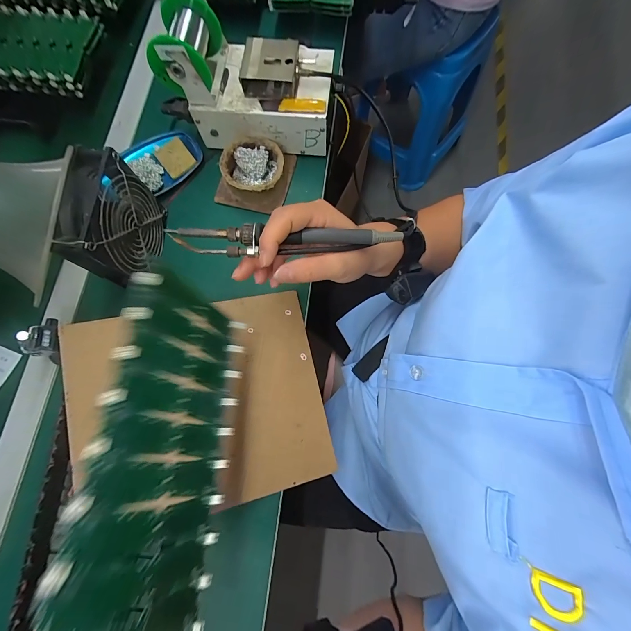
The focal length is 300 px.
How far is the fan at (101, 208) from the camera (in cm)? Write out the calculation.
Edges: (109, 147), (109, 281)
Real span: about 15.4 cm
Span in pixels = 281 - 147 = 134 px
Distance = focal length * real span / span in pixels = 300 * 15.4 / 134 = 34.5 cm
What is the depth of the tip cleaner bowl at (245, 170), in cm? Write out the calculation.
Edges: (219, 164), (284, 164)
Real span: about 8.9 cm
Span in pixels = 284 - 219 = 65 px
Distance = focal length * real span / span in pixels = 300 * 8.9 / 65 = 41.1 cm
